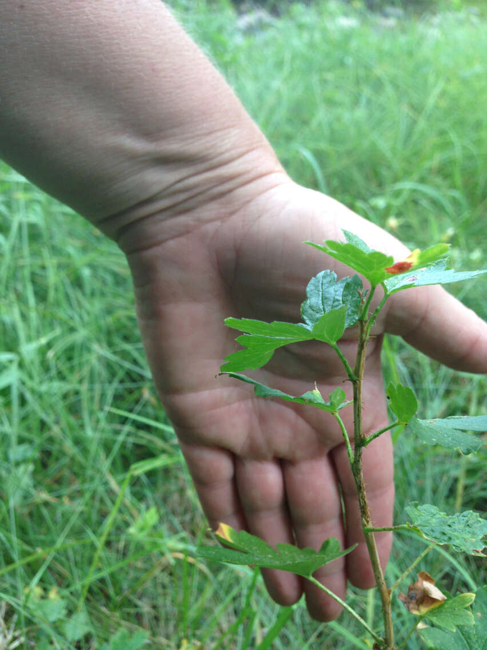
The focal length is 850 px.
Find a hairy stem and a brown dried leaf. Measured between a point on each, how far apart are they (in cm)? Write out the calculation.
Hairy stem: pixel (362, 488), depth ≈ 31.2 cm
Brown dried leaf: pixel (422, 595), depth ≈ 31.4 cm
Difference across the image ≈ 4.5 cm
Depth difference = 31.4 - 31.2 = 0.2 cm
Distance = sqrt(difference across the image^2 + depth difference^2) = sqrt(4.5^2 + 0.2^2) = 4.5 cm
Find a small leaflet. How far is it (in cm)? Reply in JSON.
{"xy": [268, 554], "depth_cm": 31.8}
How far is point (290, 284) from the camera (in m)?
0.448
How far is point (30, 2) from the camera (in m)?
0.456
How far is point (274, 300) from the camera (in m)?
0.462
